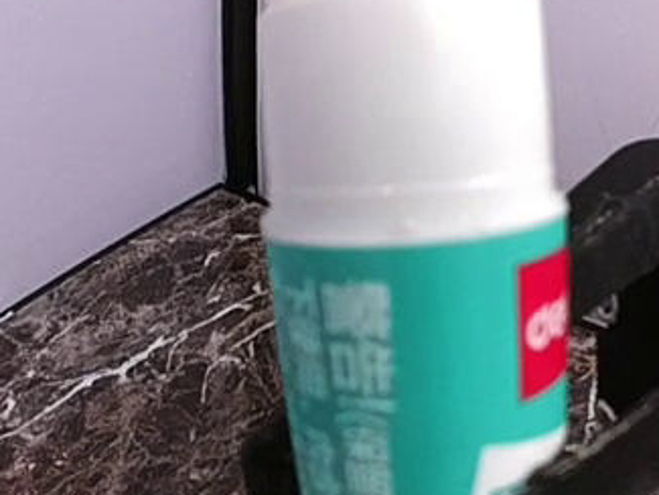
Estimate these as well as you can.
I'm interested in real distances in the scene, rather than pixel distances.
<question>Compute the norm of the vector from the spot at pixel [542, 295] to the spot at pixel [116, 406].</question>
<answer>51.4 centimeters</answer>
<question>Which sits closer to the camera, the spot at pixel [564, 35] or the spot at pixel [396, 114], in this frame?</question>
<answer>the spot at pixel [396, 114]</answer>
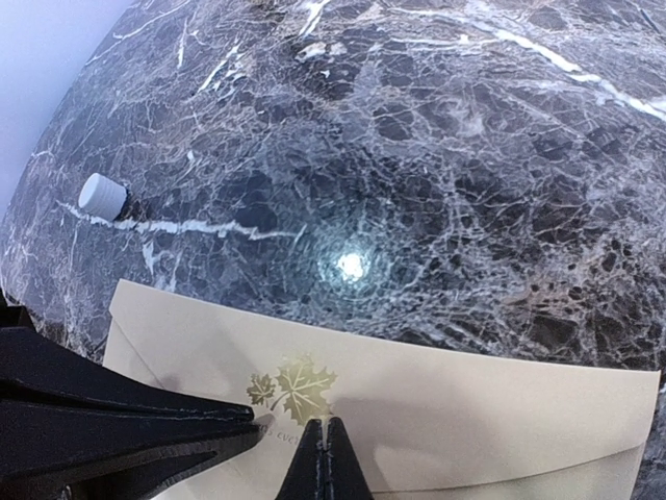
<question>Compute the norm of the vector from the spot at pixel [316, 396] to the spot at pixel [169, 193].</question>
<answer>12.8 centimeters</answer>
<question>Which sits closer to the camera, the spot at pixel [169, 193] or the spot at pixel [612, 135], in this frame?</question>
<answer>the spot at pixel [612, 135]</answer>
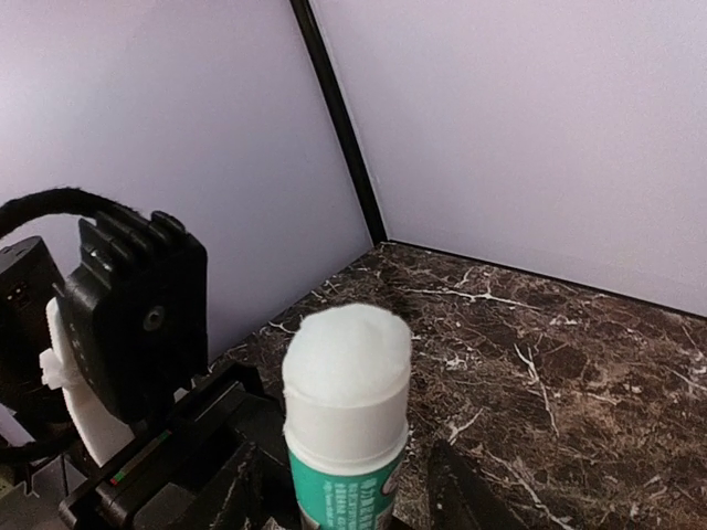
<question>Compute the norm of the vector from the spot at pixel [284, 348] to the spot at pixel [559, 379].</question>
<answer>47.0 centimeters</answer>
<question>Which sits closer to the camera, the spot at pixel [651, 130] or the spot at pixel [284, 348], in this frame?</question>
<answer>the spot at pixel [651, 130]</answer>
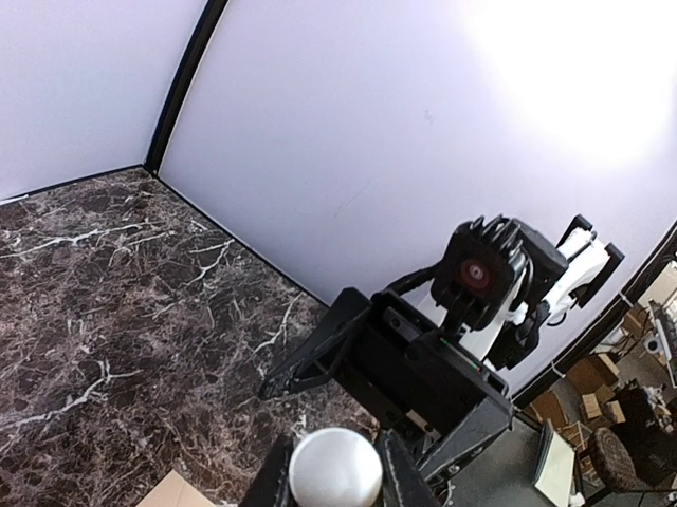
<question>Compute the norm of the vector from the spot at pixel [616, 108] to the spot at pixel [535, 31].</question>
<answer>19.1 centimeters</answer>
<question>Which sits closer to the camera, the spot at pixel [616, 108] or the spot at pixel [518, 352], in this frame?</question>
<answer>the spot at pixel [518, 352]</answer>
